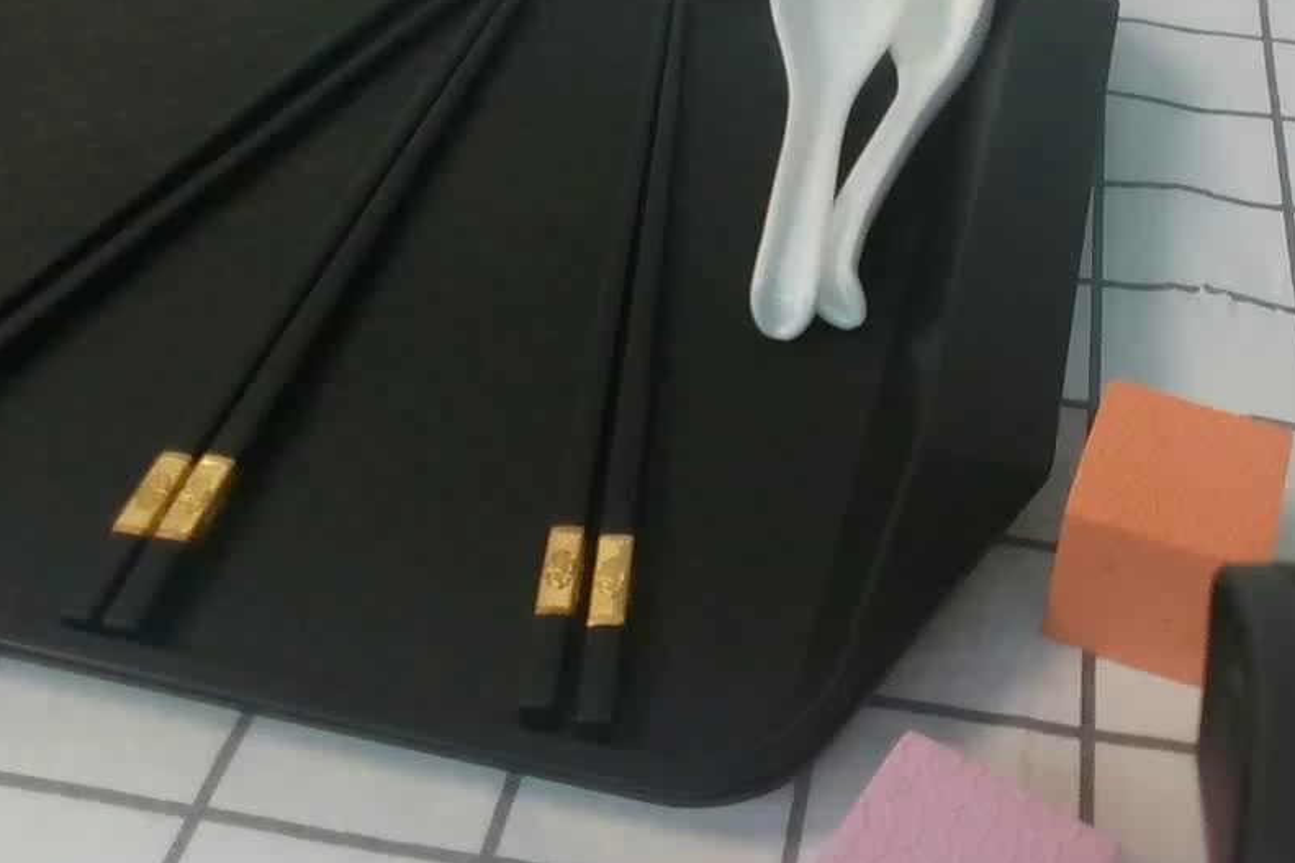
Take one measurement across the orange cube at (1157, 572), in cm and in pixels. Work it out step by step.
Actual span ≈ 5.3 cm
Edges: (1132, 666), (1203, 404)
Apparent span = √((1203 − 1132)² + (666 − 404)²) = 271 px
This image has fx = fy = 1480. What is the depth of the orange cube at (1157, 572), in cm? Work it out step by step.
Distance = focal length × actual span / apparent span = 1480 × 5.3 / 271 = 28.9 cm
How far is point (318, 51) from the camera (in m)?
0.437
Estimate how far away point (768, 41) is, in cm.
44.9
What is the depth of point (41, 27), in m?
0.447
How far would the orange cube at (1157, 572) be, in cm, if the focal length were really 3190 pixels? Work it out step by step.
Distance = focal length × actual span / apparent span = 3190 × 5.3 / 271 = 62.4 cm
